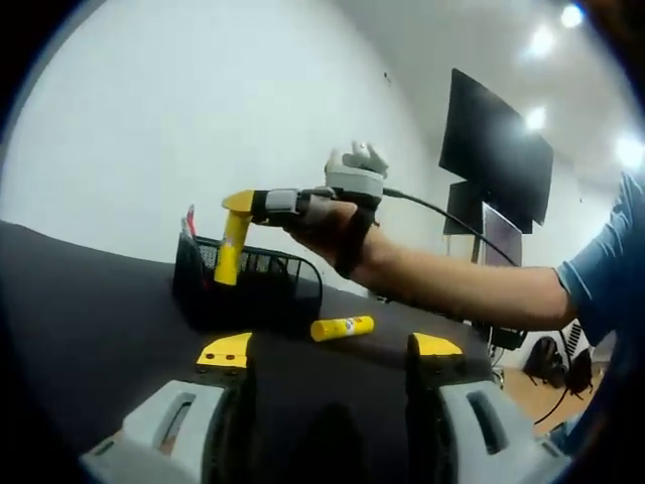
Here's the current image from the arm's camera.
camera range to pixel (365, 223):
8.5 in
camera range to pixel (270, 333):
10.3 in
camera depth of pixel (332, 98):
34.4 in
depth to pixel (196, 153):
19.0 in
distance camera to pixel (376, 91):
46.5 in
